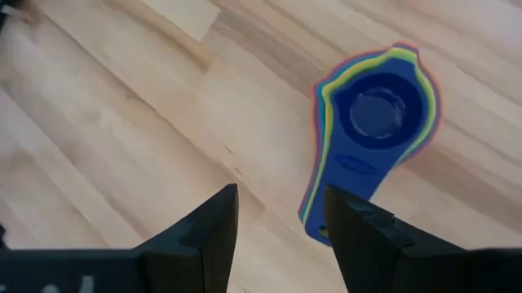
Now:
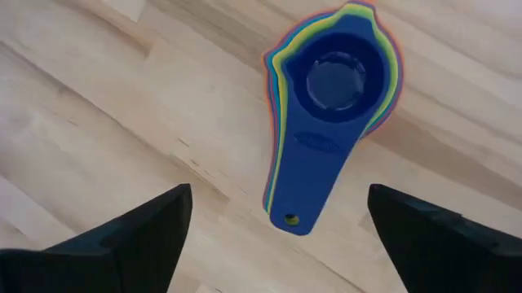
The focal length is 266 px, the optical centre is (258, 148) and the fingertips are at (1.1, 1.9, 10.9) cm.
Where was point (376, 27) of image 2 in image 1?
[418, 69]
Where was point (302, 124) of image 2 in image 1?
[342, 148]
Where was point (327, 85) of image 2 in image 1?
[369, 115]
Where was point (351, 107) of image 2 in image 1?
[389, 136]
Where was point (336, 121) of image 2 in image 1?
[374, 148]
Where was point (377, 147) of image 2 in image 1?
[410, 174]
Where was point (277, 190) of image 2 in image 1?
[314, 204]
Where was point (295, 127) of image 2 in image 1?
[336, 150]
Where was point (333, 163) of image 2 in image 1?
[368, 185]
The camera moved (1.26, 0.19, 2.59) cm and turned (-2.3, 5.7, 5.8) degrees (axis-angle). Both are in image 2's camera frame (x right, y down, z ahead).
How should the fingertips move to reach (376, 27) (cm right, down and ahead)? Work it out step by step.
Same point in image 1: (418, 69)
Lens distortion: small
Without the rotation = (418, 69) rotated by (2.3, -5.7, -5.8) degrees = (377, 48)
Disparity in y = 48 - 27 = 21 px
Pixels from centre = 48 - 148 = -100 px
Depth = (focal length * move down - pixels from centre * move ahead) / disparity = (266 * 0.19 - (-100) * 2.59) / 21 = (50.54 - (-259)) / 21 = 309.54 / 21 = 14.7 cm
Right of the camera = (x - centre x) * depth / focal length = (376 - 258) * 14.7 / 266 = 6.5 cm
Down from the camera = (y - centre y) * depth / focal length = (27 - 148) * 14.7 / 266 = -6.7 cm
From the fingertips = (right, down, depth) - fingertips = (6.5, -6.7, 14.7) - (1.1, 1.9, 10.9) = (5.4, -8.6, 3.8) cm
If I closed now, would that point be between the fingertips? no
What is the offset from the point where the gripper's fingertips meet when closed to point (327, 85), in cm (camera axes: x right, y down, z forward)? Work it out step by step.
Same point in image 1: (369, 115)
Lens distortion: small, but the point shifts too little to triangulate reliably
Depth by eye: about 15.6 cm
Right of the camera = (x - centre x) * depth / focal length = (327 - 258) * 15.6 / 266 = 4.0 cm
Down from the camera = (y - centre y) * depth / focal length = (85 - 148) * 15.6 / 266 = -3.7 cm
From the fingertips = (right, down, depth) - fingertips = (4.0, -3.7, 15.6) - (1.1, 1.9, 10.9) = (2.9, -5.6, 4.7) cm
If I closed now, would that point be between the fingertips? no
